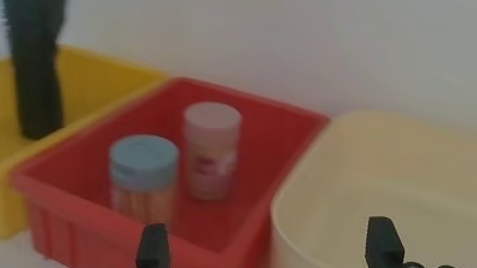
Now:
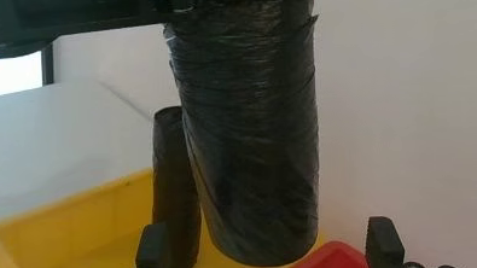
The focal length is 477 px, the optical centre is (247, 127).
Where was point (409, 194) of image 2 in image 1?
[230, 35]
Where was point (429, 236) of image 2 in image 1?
[251, 63]
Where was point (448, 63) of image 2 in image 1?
out of view
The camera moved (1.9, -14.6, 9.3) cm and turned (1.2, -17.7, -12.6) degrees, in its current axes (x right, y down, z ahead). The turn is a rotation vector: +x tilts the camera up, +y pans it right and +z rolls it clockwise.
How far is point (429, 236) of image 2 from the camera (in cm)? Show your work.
Same point in image 1: (251, 63)
Lens distortion: small
Corrected for the turn = (251, 63) rotated by (-1.2, 17.7, 12.6) degrees = (416, 89)
Disparity in y = 89 - 236 = -147 px
Pixels from centre = 89 - 127 = -38 px
Depth = (focal length * move down - pixels from centre * move ahead) / disparity = (477 * (-14.6) - (-38) * 9.3) / (-147) = (-6964.2 - (-353.4)) / (-147) = -6610.8 / (-147) = 45.0 cm
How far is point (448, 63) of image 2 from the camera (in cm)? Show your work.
Same point in image 1: out of view, so can't triangulate
Depth by eye: about 39.1 cm
